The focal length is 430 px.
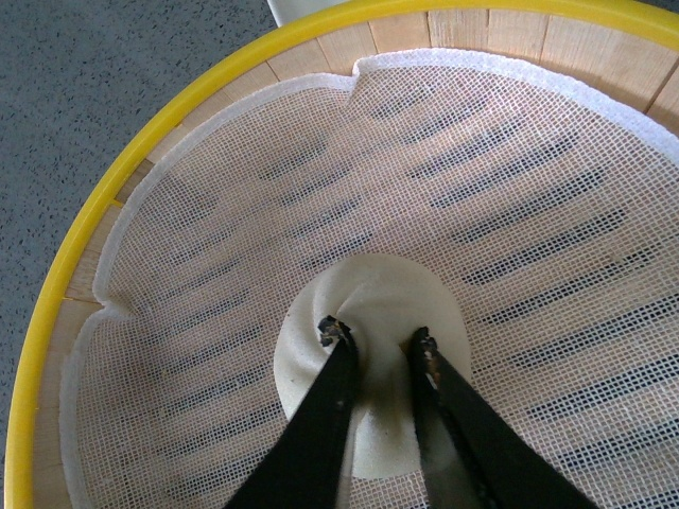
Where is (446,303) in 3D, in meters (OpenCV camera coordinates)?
(0.026, 0.011, 0.104)

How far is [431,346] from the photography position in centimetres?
8.9

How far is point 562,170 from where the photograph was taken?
0.13 m

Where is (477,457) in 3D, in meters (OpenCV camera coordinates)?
(0.021, 0.029, 0.063)

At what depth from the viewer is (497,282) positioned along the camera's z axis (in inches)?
5.11

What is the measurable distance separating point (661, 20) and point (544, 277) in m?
0.07

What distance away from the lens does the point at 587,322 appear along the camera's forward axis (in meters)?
0.12

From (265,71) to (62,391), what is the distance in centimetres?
12.3

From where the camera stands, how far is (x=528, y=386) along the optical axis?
11.9cm

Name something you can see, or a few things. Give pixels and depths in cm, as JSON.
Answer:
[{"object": "cream-white bun", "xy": [371, 306], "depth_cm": 9.3}]

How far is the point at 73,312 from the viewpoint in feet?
0.46

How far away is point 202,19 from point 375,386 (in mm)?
250

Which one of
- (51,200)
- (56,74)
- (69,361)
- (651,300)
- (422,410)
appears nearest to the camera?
(422,410)

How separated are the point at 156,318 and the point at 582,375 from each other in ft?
0.47

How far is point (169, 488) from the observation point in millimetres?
140

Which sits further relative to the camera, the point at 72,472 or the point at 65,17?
the point at 65,17

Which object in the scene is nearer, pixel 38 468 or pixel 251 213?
pixel 38 468

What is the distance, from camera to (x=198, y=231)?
0.530 ft
